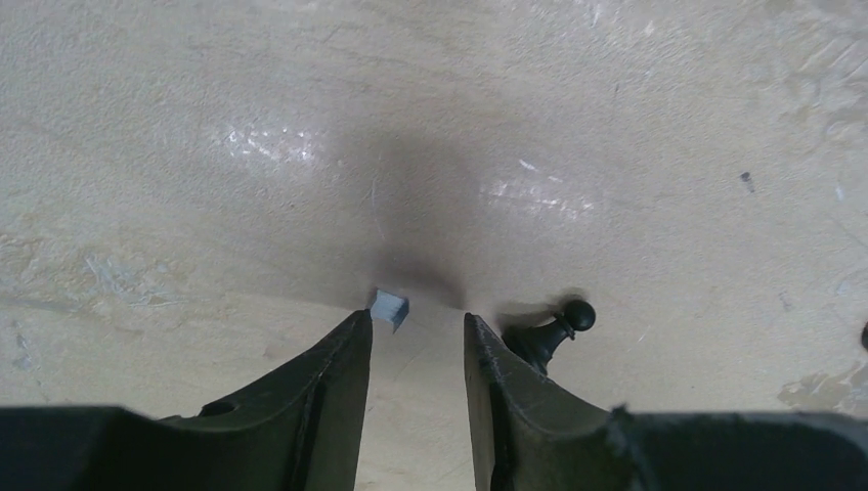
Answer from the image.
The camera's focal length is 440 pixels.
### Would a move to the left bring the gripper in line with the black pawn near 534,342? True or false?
false

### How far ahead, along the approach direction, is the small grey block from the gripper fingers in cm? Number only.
0.7

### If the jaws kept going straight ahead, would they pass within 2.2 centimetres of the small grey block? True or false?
true

